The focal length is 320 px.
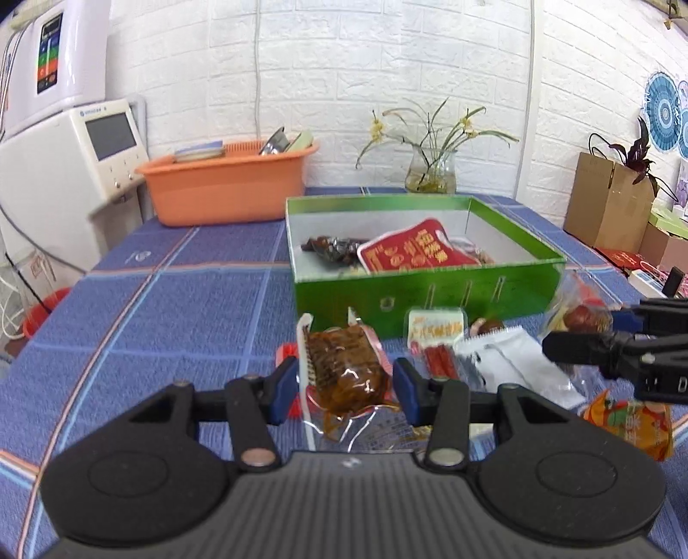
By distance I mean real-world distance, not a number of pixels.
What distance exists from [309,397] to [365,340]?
39 mm

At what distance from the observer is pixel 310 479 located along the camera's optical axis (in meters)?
0.05

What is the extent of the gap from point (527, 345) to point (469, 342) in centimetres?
5.2

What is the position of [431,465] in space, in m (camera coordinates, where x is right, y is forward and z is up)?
(0.016, 0.057, -0.037)

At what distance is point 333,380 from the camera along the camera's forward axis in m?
0.14

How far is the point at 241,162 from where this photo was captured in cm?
42.4

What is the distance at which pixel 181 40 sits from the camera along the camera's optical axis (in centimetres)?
49.6

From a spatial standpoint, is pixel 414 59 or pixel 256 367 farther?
pixel 414 59

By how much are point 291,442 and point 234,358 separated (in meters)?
0.10

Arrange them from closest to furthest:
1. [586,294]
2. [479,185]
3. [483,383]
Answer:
[586,294] → [483,383] → [479,185]

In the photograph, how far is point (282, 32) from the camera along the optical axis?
529 millimetres

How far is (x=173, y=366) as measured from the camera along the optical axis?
238 mm

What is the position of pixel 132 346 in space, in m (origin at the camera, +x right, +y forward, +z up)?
(-0.214, 0.252, -0.059)

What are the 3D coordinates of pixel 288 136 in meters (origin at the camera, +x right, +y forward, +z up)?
(-0.151, 0.664, 0.340)

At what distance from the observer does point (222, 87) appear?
0.58 metres

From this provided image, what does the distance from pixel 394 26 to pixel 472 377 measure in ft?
2.36

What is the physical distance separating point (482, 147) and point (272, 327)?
2.269ft

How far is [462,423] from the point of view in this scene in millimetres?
73

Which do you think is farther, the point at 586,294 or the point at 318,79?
the point at 318,79

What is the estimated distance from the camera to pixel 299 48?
55.6cm

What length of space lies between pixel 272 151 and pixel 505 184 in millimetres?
610

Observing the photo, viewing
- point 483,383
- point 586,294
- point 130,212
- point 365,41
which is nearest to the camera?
point 586,294

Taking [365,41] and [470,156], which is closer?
[365,41]
